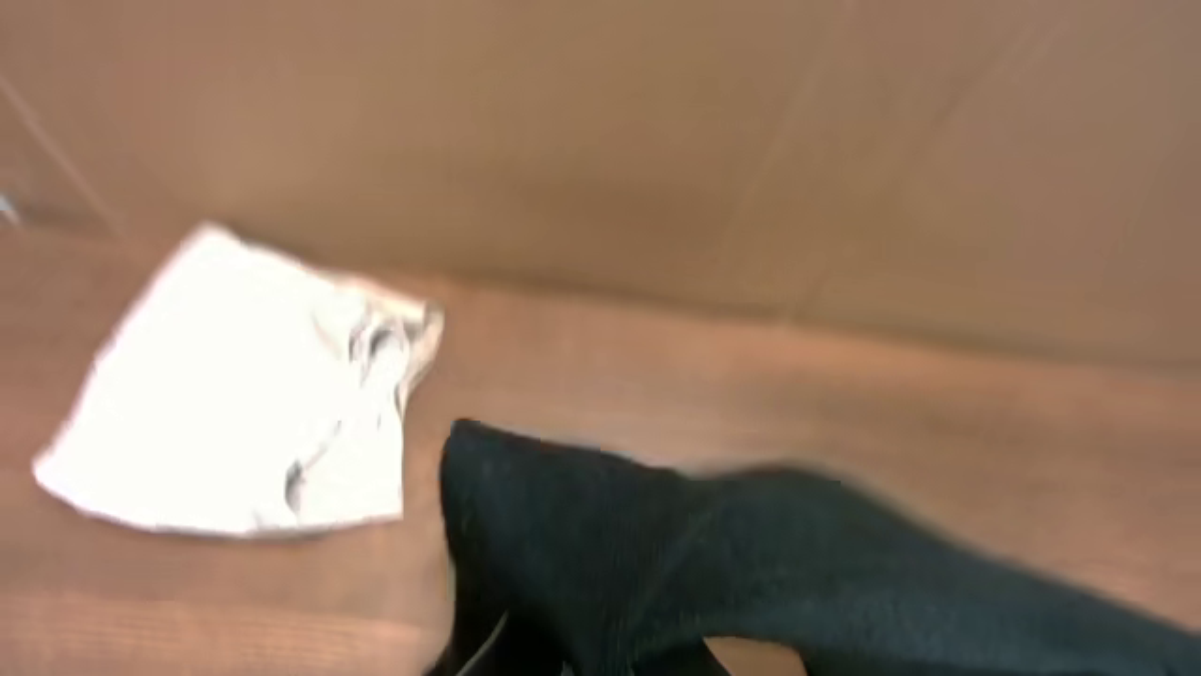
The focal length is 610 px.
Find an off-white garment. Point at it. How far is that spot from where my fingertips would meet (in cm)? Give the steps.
Where the fingertips would meet: pixel (596, 555), depth ≈ 9.5 cm
Off-white garment: pixel (246, 406), depth ≈ 55.8 cm
Ahead = object depth - fingertip depth = 55.8 - 9.5 = 46.3 cm
Right of the fingertips ≈ -32.7 cm
Down from the fingertips ≈ 2.8 cm
Distance = √(ahead² + right² + down²) = √(46.3² + (-32.7)² + 2.8²) = 56.8 cm
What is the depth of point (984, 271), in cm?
69.0
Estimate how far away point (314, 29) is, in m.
0.467
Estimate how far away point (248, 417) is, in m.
0.552
